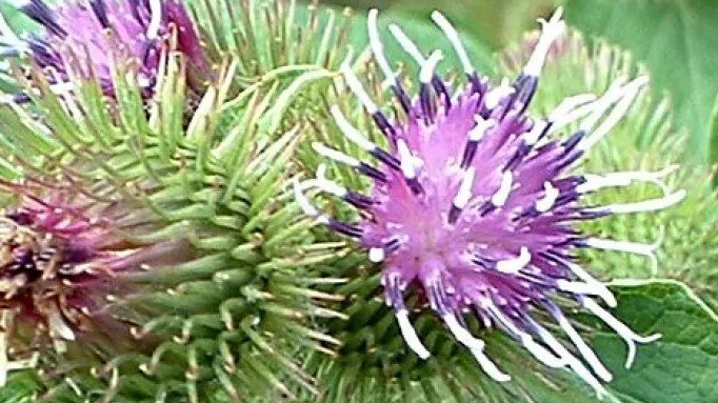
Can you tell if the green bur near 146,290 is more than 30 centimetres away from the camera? No
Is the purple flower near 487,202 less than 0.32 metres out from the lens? Yes
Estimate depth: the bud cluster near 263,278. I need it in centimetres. 13 centimetres.
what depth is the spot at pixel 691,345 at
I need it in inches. 5 inches or so.
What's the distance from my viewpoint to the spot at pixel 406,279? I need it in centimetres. Close to 13 centimetres.
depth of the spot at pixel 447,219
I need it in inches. 5 inches or so.
